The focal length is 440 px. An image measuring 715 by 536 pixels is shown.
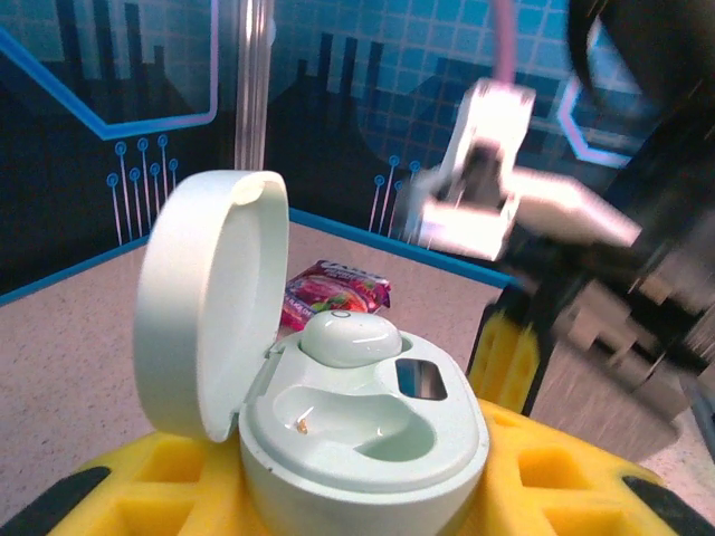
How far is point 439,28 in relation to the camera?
2.044 feet

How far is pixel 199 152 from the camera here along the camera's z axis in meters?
0.713

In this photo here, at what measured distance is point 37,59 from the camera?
44.8 cm

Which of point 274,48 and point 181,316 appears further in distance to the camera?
point 274,48

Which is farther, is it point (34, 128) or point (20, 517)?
point (34, 128)

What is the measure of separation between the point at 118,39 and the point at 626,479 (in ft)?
2.114

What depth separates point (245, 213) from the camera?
8.0 cm

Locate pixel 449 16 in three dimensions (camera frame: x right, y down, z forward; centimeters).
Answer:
(13.1, -35.6, 61.2)

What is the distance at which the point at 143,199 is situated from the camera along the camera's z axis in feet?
2.082

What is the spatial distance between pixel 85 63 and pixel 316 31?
347 mm

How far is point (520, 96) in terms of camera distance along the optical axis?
0.446 ft

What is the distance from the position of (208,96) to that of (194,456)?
72.3 centimetres

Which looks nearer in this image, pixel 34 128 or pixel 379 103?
pixel 34 128

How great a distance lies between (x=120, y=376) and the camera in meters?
0.391

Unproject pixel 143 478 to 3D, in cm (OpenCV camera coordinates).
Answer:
(-3.0, 3.0, 6.0)

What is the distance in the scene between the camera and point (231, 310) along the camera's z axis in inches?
3.08

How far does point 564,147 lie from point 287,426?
666 millimetres
